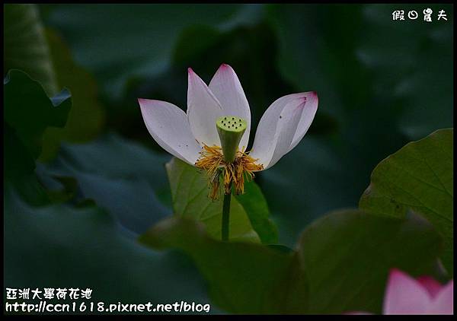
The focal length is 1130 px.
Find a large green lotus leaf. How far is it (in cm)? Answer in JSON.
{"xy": [308, 270], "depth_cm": 95.5}
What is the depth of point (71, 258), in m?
1.005
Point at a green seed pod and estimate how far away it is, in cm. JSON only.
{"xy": [230, 135], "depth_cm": 111.1}
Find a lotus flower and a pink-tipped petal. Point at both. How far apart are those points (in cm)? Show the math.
Lotus flower: at (231, 120), depth ≈ 112.2 cm
Pink-tipped petal: at (231, 96), depth ≈ 115.6 cm
Difference across the image ≈ 2.5 cm
Depth difference = 115.6 − 112.2 = 3.4 cm
Straight-line distance = √(difference across the image² + depth difference²) = √(2.5² + 3.4²) = 4.2 cm
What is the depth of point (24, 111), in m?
1.182
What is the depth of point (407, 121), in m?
1.707
